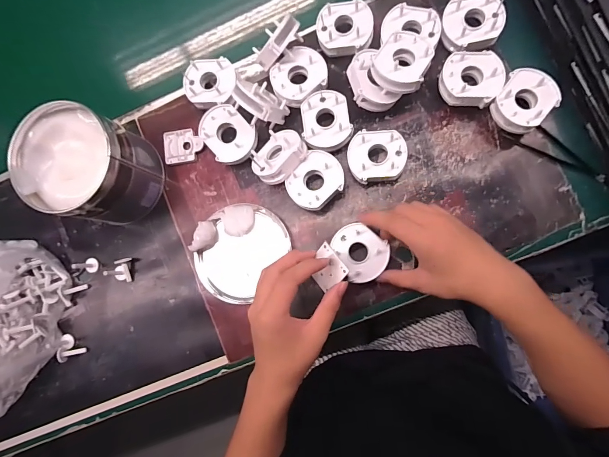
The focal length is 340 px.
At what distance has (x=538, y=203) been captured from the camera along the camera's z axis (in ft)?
1.294

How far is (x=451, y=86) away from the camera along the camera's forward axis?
1.305 ft

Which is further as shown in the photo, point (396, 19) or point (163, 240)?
point (163, 240)

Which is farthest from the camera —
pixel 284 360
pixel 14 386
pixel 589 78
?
pixel 14 386

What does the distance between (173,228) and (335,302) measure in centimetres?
26.5

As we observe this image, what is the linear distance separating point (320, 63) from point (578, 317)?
3.409 ft

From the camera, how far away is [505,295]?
328 mm

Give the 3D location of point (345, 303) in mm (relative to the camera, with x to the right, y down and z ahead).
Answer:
(52, 94, 417)

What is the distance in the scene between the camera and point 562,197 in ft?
1.283

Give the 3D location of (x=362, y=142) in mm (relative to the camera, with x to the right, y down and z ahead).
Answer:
(71, -103, 416)

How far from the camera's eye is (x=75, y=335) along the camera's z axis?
0.499 metres

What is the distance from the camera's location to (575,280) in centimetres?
95.5

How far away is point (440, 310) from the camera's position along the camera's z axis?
1.895 feet

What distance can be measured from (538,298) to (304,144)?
31.1 centimetres

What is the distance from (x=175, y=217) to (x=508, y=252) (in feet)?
1.434

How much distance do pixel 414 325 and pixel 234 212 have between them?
366 millimetres

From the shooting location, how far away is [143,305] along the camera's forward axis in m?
0.479

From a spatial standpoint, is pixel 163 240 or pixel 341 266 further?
pixel 163 240

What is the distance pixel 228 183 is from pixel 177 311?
18.8 cm

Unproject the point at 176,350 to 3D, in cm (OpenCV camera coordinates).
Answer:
(-17.3, 16.7, 46.5)

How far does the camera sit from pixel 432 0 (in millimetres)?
452

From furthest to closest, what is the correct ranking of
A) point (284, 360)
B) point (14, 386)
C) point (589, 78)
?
point (14, 386)
point (589, 78)
point (284, 360)
